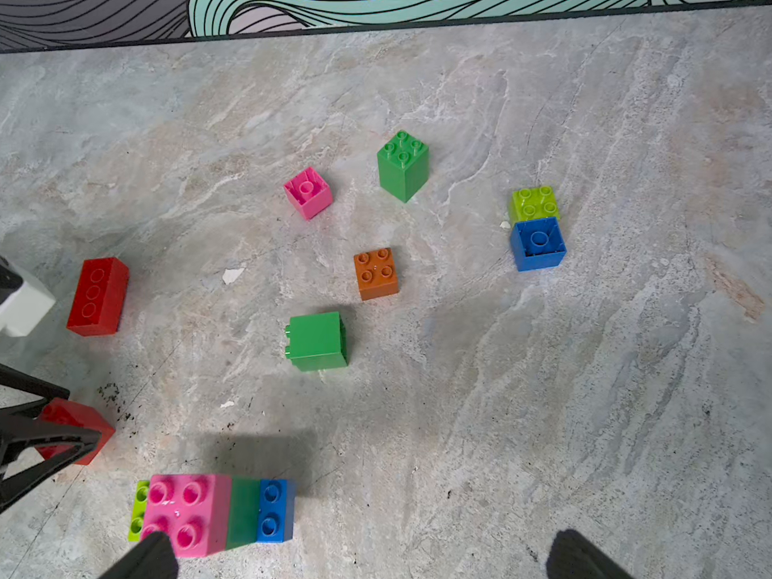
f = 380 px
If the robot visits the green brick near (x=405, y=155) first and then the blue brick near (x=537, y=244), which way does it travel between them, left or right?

right

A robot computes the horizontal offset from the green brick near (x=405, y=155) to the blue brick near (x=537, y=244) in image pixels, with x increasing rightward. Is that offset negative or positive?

positive

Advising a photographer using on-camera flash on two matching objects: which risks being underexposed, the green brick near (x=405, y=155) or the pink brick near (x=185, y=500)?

the green brick

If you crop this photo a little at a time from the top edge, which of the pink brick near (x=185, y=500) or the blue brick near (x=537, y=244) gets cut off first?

the blue brick

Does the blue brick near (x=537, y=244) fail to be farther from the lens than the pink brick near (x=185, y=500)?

no

